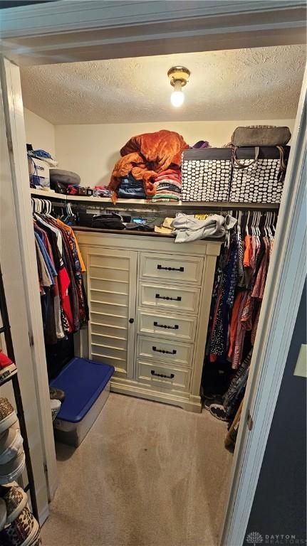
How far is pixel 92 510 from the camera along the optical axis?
136 cm

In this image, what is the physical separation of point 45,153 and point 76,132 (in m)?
0.76

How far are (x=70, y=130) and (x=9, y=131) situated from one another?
171 centimetres

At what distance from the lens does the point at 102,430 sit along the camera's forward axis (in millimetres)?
1863

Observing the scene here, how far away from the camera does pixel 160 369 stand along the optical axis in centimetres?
211

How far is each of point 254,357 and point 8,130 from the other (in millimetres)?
1293

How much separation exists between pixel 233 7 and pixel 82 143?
208 cm

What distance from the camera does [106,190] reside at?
2.14m

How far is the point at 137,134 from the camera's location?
2203 mm

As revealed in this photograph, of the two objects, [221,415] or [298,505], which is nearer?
[298,505]

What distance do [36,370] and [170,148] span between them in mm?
1805

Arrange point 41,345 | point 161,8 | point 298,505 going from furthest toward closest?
point 41,345
point 298,505
point 161,8

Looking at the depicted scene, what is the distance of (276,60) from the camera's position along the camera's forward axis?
126 cm

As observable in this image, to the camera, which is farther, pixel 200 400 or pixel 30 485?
pixel 200 400

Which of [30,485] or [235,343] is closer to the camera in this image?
[30,485]

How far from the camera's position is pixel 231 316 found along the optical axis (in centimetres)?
193

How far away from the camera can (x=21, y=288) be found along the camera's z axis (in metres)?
1.04

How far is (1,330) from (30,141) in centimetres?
197

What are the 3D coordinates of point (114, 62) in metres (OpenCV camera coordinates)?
(-0.23, -1.22, 1.35)

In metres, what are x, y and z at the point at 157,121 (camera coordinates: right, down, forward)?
(0.03, -1.38, 2.12)

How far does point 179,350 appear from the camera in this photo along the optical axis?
2027 millimetres

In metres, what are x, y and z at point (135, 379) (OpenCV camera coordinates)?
(-0.17, 1.01, 2.20)

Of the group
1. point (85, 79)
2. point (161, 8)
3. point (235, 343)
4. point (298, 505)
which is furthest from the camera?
point (235, 343)
